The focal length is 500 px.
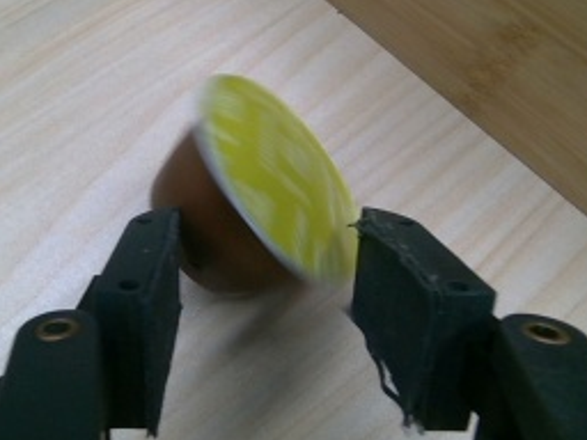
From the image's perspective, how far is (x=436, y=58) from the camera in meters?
0.159

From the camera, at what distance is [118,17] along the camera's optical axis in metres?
0.172

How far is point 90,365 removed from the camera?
0.059 meters

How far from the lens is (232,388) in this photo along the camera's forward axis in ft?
0.399

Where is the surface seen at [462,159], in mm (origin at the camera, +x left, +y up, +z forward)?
(-49, 18, 156)

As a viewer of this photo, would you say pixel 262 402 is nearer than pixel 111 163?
Yes

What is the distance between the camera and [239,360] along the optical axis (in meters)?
0.125

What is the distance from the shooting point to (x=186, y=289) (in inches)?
5.05

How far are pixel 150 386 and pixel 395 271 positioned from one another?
0.043 m

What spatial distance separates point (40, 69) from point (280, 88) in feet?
0.269

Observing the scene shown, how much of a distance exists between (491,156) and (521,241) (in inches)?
1.09

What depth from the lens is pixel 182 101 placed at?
15.8cm

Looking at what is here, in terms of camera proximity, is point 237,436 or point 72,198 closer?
point 237,436

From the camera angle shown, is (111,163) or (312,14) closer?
(111,163)

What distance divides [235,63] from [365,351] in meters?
0.101

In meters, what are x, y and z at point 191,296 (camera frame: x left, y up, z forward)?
(0.027, -0.020, 0.129)

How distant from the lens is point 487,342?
7.6 cm
